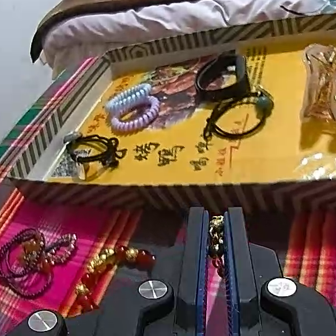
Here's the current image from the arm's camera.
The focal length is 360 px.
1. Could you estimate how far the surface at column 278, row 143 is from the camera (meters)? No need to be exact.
0.26 m.
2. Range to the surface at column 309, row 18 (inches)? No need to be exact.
13 in.
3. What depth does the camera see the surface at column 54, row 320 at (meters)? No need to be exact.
0.07 m.
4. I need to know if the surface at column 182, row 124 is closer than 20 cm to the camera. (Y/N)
N.
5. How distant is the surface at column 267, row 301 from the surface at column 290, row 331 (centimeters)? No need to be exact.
1 cm.
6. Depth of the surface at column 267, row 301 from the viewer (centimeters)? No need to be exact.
8 cm.
